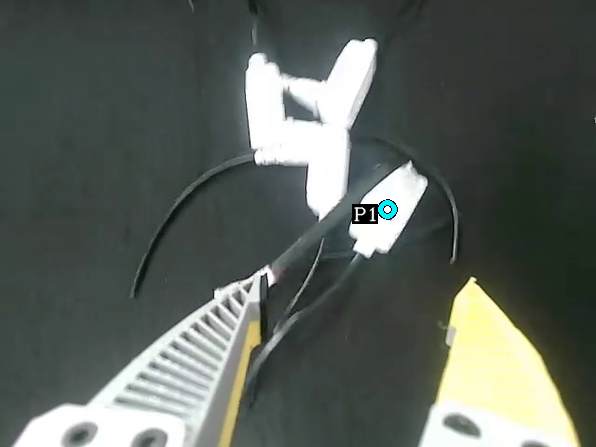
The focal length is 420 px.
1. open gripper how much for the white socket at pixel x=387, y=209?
30 mm
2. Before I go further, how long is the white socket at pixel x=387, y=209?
63 mm, roughly.
